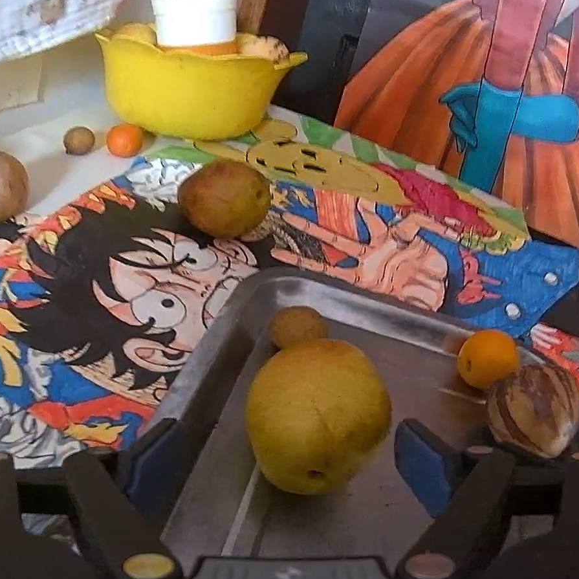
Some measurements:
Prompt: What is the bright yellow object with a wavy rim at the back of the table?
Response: A bowl

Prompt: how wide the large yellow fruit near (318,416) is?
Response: 5.5 cm

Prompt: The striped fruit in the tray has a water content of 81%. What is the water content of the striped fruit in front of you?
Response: 81%

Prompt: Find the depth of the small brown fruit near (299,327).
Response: 23.6 cm

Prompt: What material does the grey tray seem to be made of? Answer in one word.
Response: Metal

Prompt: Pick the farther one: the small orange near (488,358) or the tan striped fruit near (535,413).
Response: the small orange

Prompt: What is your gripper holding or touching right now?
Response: The gripper doesn't appear to be holding anything; its open jaws are on either side of a large yellow-green fruit.

